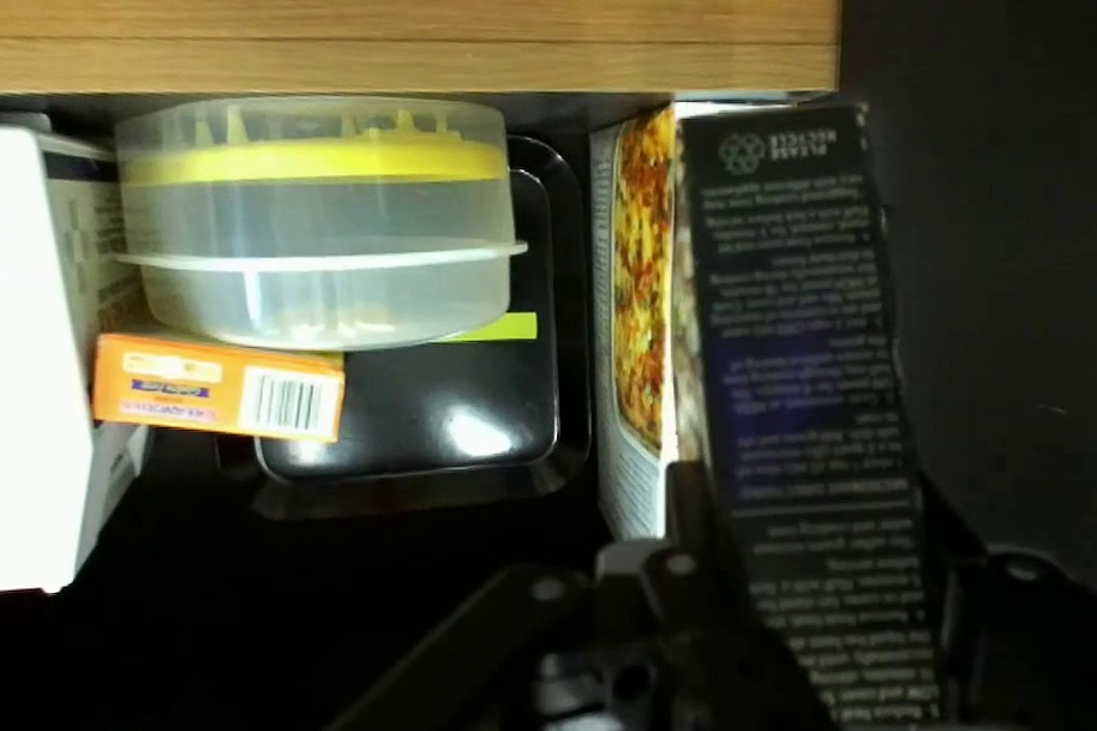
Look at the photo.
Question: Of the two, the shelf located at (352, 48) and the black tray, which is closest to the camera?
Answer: shelf

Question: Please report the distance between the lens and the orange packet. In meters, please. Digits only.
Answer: 0.401

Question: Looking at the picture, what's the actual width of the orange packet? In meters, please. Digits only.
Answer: 0.040

